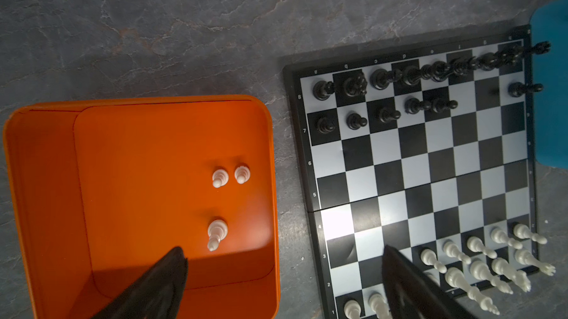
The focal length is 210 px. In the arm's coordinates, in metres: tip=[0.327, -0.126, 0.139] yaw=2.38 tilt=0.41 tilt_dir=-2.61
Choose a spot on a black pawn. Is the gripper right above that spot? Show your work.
Black pawn: at (357, 121)
Spot straight below the gripper: (271, 196)
Offset right in the image ≈ 0.083 m
Offset up in the image ≈ 0.055 m
Image right, in the arm's axes = (cos(yaw), sin(yaw)) = (cos(2.38), sin(2.38)) = (-0.724, 0.690)
Image up, in the arm's axes = (-sin(yaw), cos(yaw)) = (-0.690, -0.724)
Move = offset right × image right + offset up × image up = 0.083 × (-0.724, 0.690) + 0.055 × (-0.690, -0.724) = (-0.098, 0.017) m
Target = tip + move = (0.327, -0.126) + (-0.098, 0.017) = (0.229, -0.109) m
Length of the move = √((-0.098)² + 0.017²) = 0.099 m
Lined up (within 0.02 m)? 0.099 ≥ 0.02, so no
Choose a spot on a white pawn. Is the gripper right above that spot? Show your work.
White pawn: at (524, 257)
Spot straight below the gripper: (271, 196)
Offset right in the image ≈ 0.299 m
Offset up in the image ≈ -0.093 m
Image right, in the arm's axes = (cos(yaw), sin(yaw)) = (cos(2.38), sin(2.38)) = (-0.724, 0.690)
Image up, in the arm's axes = (-sin(yaw), cos(yaw)) = (-0.690, -0.724)
Move = offset right × image right + offset up × image up = 0.299 × (-0.724, 0.690) + (-0.093) × (-0.690, -0.724) = (-0.152, 0.274) m
Target = tip + move = (0.327, -0.126) + (-0.152, 0.274) = (0.175, 0.148) m
Length of the move = √((-0.152)² + 0.274²) = 0.313 m
Lined up (within 0.02 m)? 0.313 ≥ 0.02, so no
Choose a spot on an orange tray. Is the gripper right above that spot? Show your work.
Orange tray: at (114, 165)
Spot straight below the gripper: (271, 196)
Offset right in the image ≈ -0.147 m
Offset up in the image ≈ 0.017 m
Image right, in the arm's axes = (cos(yaw), sin(yaw)) = (cos(2.38), sin(2.38)) = (-0.724, 0.690)
Image up, in the arm's axes = (-sin(yaw), cos(yaw)) = (-0.690, -0.724)
Move = offset right × image right + offset up × image up = -0.147 × (-0.724, 0.690) + 0.017 × (-0.690, -0.724) = (0.095, -0.114) m
Target = tip + move = (0.327, -0.126) + (0.095, -0.114) = (0.422, -0.240) m
Length of the move = √(0.095² + (-0.114)²) = 0.148 m
Lined up (within 0.02 m)? 0.148 ≥ 0.02, so no
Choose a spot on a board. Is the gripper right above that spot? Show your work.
Board: at (417, 182)
Spot straight below the gripper: (271, 196)
Offset right in the image ≈ 0.163 m
Offset up in the image ≈ -0.007 m (as if seen from straight overhead; perspective puts the point's pixel above the landing spot)
Image right, in the arm's axes = (cos(yaw), sin(yaw)) = (cos(2.38), sin(2.38)) = (-0.724, 0.690)
Image up, in the arm's axes = (-sin(yaw), cos(yaw)) = (-0.690, -0.724)
Move = offset right × image right + offset up × image up = 0.163 × (-0.724, 0.690) + (-0.007) × (-0.690, -0.724) = (-0.113, 0.118) m
Target = tip + move = (0.327, -0.126) + (-0.113, 0.118) = (0.214, -0.008) m
Length of the move = √((-0.113)² + 0.118²) = 0.163 m
Lined up (within 0.02 m)? 0.163 ≥ 0.02, so no
